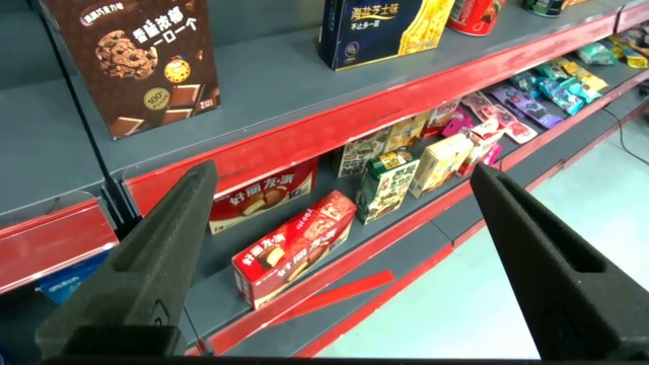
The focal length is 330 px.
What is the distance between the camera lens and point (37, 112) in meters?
0.28

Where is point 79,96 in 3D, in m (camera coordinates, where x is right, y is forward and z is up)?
(-0.217, 0.296, 0.078)

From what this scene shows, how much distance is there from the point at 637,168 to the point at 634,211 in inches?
13.32

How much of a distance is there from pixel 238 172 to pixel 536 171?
4.142ft

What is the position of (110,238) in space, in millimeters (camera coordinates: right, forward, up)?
(-162, 253, -43)

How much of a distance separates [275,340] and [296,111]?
0.73 m

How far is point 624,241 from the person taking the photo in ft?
5.03

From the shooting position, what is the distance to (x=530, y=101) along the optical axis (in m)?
1.00

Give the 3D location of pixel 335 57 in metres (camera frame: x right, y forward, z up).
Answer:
(0.015, 0.361, 0.137)

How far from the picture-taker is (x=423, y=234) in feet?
3.38

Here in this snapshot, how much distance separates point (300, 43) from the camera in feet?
1.33

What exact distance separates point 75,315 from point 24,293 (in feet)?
2.42

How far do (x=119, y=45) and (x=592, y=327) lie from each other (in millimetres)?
276

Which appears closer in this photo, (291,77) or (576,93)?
(291,77)

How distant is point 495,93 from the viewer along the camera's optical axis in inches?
39.88

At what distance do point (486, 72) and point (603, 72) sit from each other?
3.366 ft

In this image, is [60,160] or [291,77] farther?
[291,77]

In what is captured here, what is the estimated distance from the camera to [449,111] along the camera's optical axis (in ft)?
2.93

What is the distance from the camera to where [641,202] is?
1717mm

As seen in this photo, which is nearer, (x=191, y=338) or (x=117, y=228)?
(x=117, y=228)

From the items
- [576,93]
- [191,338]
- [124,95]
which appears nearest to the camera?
[124,95]

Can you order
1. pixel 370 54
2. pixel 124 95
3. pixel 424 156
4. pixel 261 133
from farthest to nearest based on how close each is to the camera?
pixel 424 156 → pixel 370 54 → pixel 261 133 → pixel 124 95

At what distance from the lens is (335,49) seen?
1.159 feet
